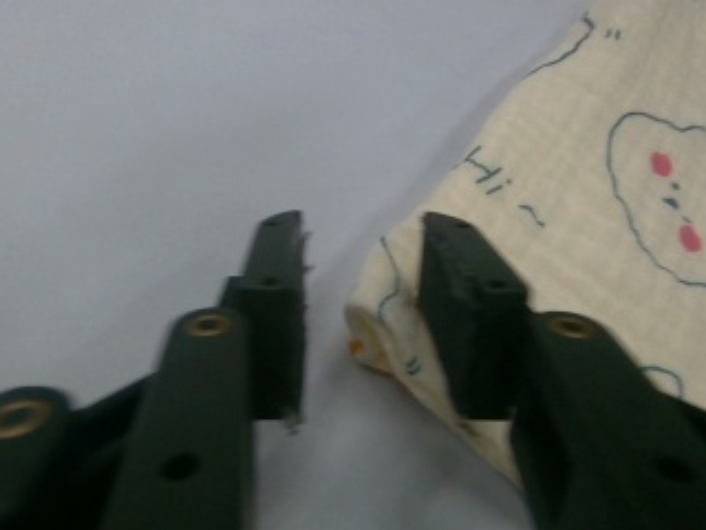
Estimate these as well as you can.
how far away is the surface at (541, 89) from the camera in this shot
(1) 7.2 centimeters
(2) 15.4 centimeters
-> (2) 15.4 centimeters
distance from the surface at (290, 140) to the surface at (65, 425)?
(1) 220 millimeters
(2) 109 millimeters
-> (2) 109 millimeters
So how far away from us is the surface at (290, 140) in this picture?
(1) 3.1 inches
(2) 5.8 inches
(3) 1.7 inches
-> (2) 5.8 inches
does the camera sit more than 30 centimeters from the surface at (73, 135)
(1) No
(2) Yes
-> (1) No
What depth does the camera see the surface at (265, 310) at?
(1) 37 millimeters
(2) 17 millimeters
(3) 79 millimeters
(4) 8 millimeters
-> (3) 79 millimeters
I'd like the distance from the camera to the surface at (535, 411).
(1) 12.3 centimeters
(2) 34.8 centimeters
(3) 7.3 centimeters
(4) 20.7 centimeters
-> (3) 7.3 centimeters
